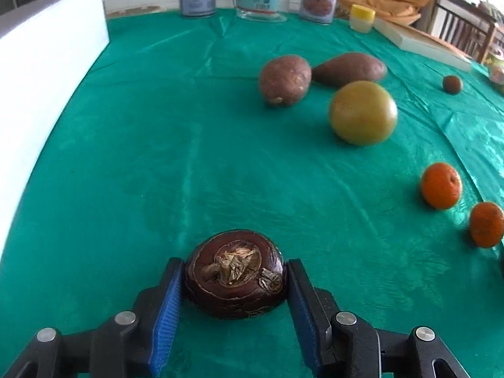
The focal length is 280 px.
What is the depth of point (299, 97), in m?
0.200
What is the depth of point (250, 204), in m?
0.154
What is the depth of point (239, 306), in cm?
9.7
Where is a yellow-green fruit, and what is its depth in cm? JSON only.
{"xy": [361, 112], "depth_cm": 16.4}
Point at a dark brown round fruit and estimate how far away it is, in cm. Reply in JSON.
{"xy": [235, 277], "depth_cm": 9.9}
